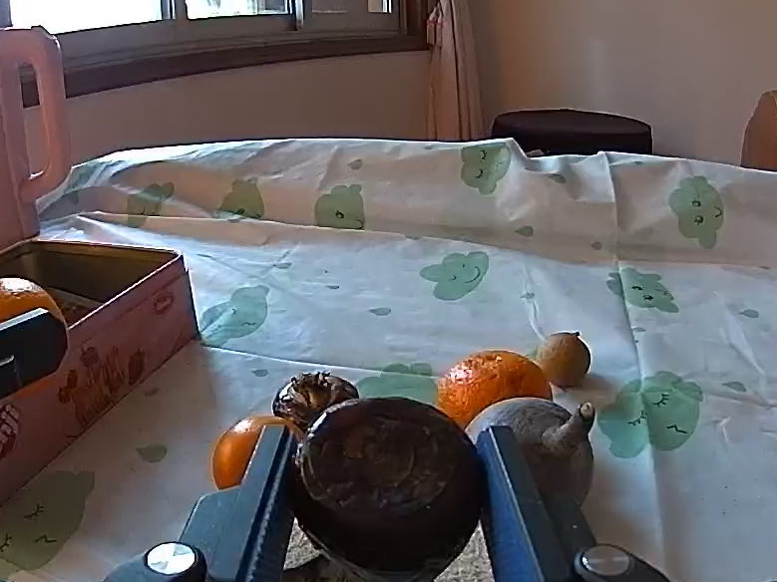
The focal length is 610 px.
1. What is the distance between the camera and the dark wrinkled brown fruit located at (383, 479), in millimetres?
About 102 millimetres
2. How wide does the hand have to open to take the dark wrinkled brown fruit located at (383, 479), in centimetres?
About 3.4 centimetres
